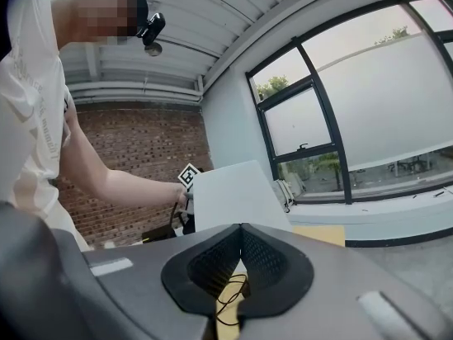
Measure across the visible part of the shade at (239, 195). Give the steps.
Actual size ≈ 16.1 cm
Edges: (193, 196), (275, 195)
Size in pixels = √((275 - 193)² + (196 - 195)²) = 82 px
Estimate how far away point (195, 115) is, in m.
2.338
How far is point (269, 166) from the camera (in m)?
1.767
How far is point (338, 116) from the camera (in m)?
1.130
